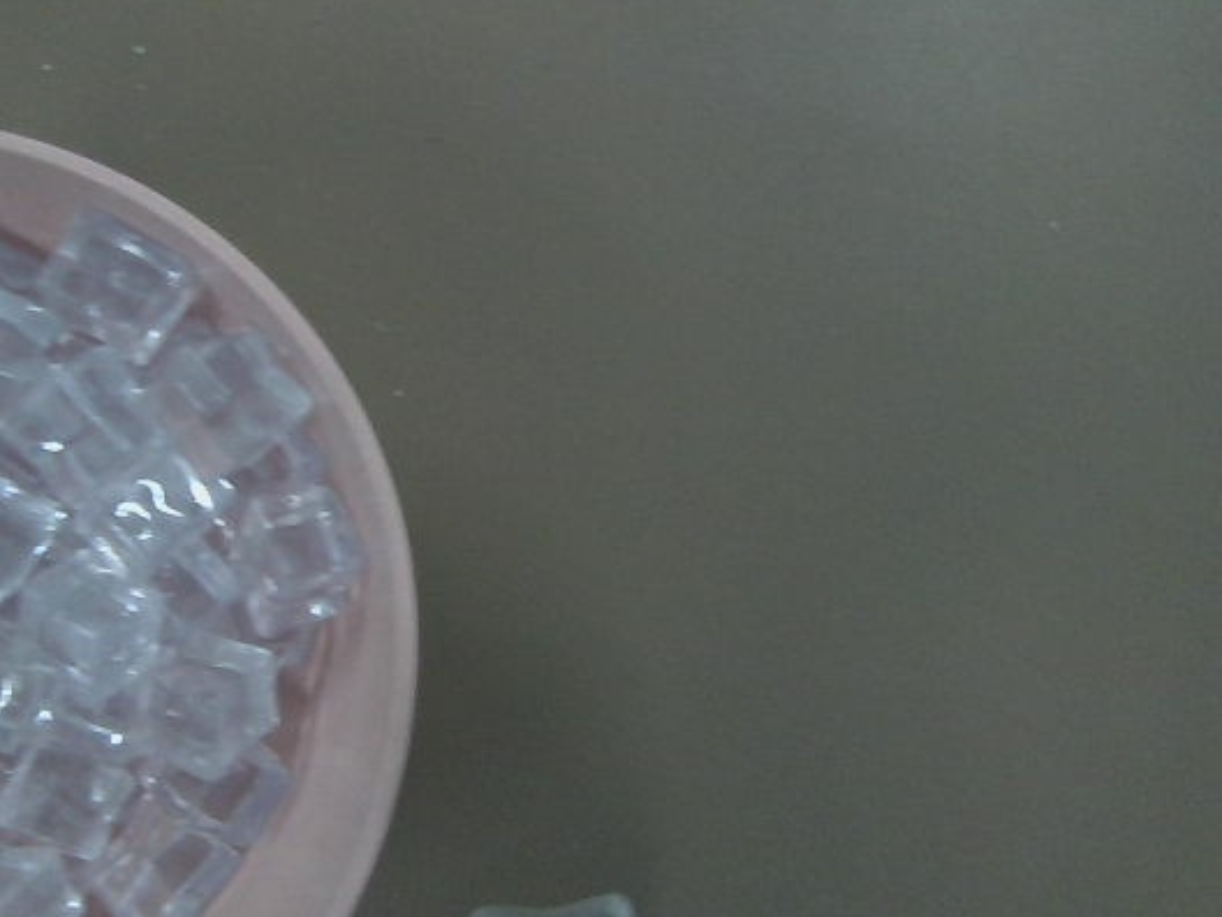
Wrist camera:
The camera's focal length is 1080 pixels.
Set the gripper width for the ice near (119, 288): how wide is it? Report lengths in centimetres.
2.7 cm.
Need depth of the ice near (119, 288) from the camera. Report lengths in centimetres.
21.7 cm.
